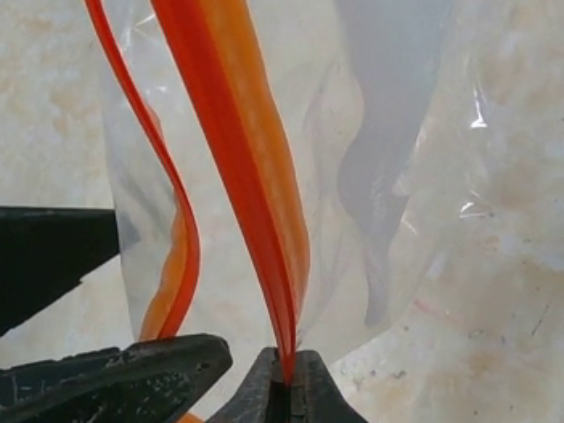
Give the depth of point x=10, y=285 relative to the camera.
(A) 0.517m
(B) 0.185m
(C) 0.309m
B
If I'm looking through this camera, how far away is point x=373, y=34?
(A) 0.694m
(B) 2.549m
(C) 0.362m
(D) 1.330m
C
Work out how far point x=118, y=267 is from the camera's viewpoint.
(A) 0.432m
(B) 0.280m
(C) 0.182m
A
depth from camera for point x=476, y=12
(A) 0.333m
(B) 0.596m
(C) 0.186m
A
